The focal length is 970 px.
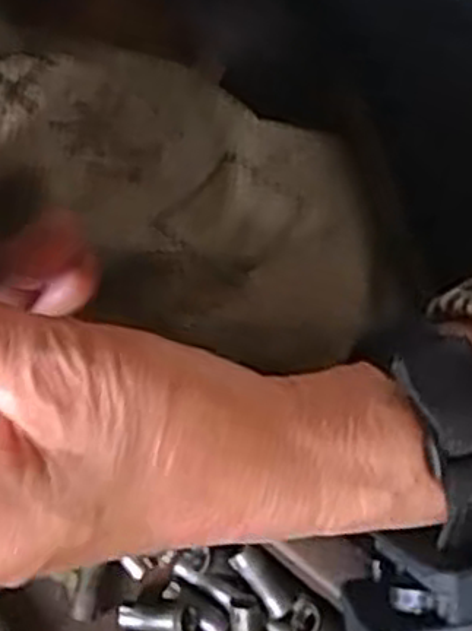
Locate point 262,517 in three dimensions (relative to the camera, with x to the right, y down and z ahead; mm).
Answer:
(6, 48, 231)

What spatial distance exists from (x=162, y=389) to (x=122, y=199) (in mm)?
173

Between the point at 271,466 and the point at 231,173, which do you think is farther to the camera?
the point at 231,173

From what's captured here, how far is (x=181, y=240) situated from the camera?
368 mm

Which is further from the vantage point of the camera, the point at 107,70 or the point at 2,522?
the point at 107,70

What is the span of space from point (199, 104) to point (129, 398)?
210 millimetres

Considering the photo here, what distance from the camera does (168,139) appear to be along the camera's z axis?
0.390 metres

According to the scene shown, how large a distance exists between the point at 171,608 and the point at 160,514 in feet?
0.374

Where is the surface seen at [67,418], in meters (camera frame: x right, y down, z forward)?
(-0.037, 0.023, 0.212)

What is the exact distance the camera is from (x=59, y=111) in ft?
1.265

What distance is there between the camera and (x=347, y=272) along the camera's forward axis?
0.372 metres

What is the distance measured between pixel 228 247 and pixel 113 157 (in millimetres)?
63

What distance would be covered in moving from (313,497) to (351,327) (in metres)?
0.143

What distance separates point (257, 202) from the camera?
370 millimetres

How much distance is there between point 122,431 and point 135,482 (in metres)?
0.012

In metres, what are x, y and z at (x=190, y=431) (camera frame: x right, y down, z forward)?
(-0.010, 0.026, 0.218)

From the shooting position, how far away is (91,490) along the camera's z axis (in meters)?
0.211

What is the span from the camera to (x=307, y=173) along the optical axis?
0.383 meters

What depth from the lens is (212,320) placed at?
0.369 m

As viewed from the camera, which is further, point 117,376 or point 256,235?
point 256,235

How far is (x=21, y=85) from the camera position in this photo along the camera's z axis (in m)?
0.377

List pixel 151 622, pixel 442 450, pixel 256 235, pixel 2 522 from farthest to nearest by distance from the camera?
pixel 256 235
pixel 151 622
pixel 442 450
pixel 2 522

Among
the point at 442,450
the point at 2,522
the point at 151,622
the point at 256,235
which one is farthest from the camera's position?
the point at 256,235
